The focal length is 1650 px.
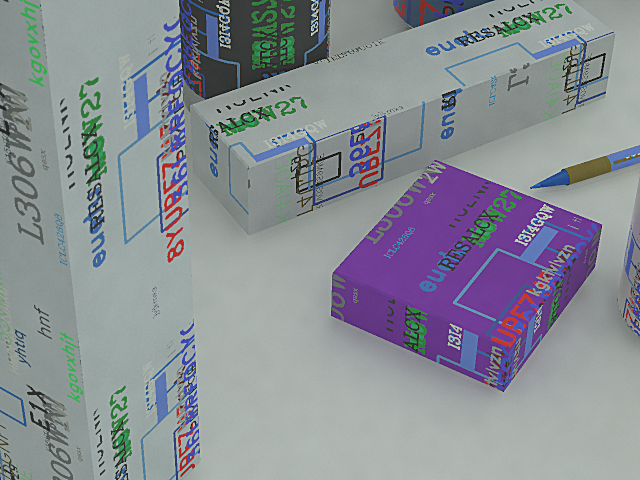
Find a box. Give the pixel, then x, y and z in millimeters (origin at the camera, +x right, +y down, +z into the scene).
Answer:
(395,106), at (32, -57, 706)

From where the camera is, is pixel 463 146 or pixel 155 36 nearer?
pixel 155 36

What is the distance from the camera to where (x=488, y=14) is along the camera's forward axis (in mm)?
760

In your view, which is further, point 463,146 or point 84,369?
point 463,146

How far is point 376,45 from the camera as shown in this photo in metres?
0.740

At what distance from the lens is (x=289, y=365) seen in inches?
25.31

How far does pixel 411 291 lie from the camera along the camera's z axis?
63.9cm

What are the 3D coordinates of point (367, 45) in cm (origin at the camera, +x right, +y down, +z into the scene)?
(2.1, -8.7, 74.0)

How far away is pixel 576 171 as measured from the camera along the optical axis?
724mm

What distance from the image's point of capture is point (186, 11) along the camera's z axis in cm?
72.5

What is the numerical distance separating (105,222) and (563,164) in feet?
1.011

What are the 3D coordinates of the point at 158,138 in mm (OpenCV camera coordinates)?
(-48, -30, 492)

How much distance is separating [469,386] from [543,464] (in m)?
0.046

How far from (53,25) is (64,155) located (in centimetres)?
4.2

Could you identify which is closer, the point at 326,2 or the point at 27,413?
the point at 27,413

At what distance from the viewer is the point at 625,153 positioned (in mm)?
734

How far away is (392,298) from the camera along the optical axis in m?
0.637

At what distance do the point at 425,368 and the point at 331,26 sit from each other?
9.32 inches
